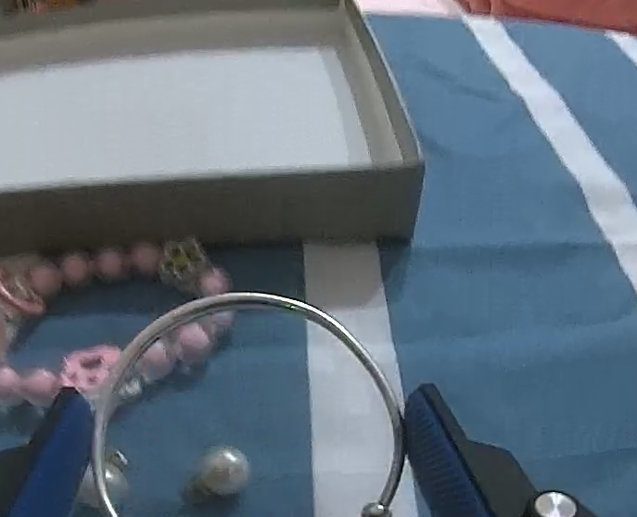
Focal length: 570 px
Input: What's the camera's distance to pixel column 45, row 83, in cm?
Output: 31.8
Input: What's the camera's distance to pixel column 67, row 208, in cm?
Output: 19.1
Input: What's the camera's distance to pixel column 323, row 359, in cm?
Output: 17.9
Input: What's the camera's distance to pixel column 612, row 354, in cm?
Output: 18.1
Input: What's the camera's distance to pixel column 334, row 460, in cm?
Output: 15.4
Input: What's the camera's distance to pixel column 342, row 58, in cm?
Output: 33.2
